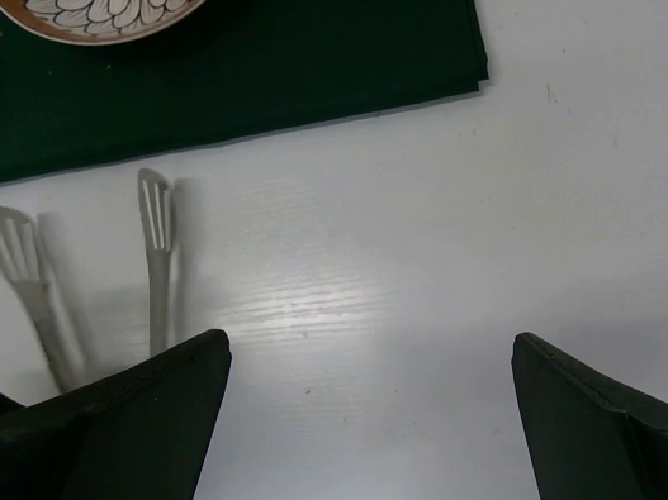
> Is the patterned plate near column 81, row 12 on the gripper's right or left side?
Left
> Looking at the gripper, is the placemat near column 276, row 55 off to its left or its right?
Left
> How far is the placemat near column 276, row 55 beyond where the jaws currently end, along the gripper axis?
Approx. 257 millimetres
